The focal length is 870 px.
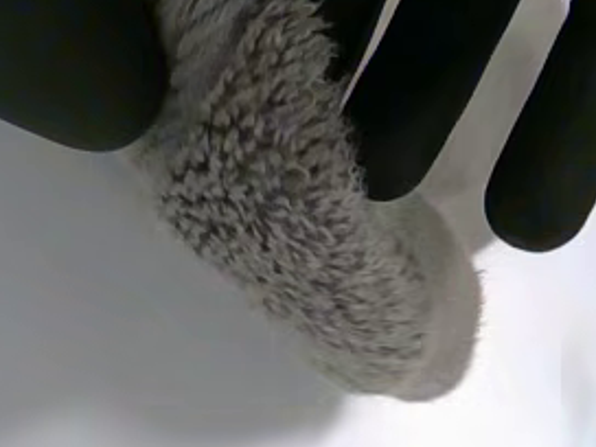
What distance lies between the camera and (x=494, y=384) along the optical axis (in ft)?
0.927

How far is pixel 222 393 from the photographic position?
21.4cm

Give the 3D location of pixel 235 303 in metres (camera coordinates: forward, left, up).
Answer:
(0.226, 0.016, -0.021)

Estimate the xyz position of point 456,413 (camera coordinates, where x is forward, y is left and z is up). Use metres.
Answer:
(0.266, -0.048, -0.058)

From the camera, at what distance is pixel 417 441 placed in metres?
0.251

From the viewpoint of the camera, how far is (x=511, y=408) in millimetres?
284

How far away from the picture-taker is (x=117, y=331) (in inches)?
7.90

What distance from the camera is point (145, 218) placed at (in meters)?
0.217

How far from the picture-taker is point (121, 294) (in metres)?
0.204

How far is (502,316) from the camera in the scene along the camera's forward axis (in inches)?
11.73

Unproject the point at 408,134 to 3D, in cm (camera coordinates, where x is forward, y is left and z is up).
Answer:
(13.6, -1.7, 1.4)

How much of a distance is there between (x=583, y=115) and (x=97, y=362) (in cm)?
12.1

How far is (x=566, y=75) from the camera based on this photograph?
0.126m
